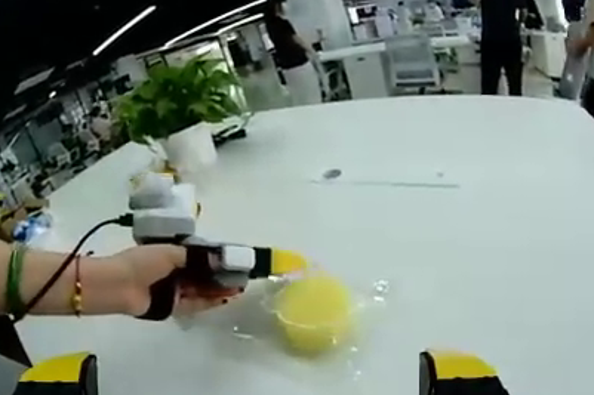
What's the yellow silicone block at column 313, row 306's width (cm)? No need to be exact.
7 centimeters.
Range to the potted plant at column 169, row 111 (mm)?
713 millimeters.
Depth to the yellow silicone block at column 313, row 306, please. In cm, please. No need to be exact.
29 centimeters.
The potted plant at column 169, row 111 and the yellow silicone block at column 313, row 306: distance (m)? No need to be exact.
0.61 meters.
